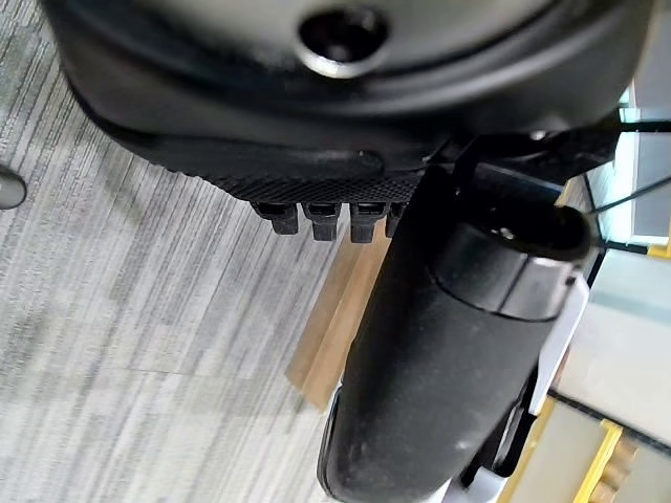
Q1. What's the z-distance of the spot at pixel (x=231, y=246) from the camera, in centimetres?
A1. 66.4 centimetres

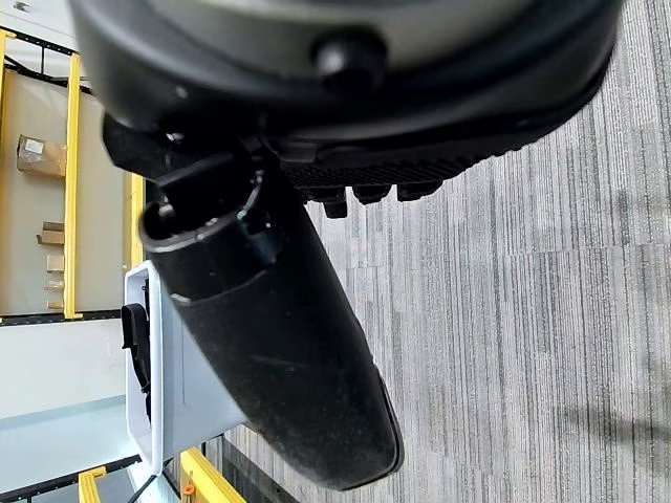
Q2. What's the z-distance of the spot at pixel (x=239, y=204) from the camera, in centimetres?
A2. 6.6 centimetres

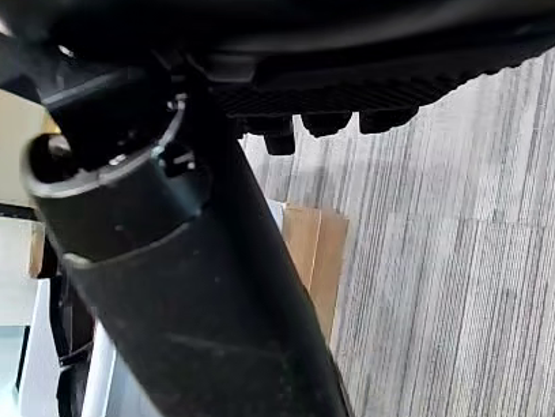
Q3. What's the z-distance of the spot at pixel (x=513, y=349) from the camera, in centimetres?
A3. 59.2 centimetres

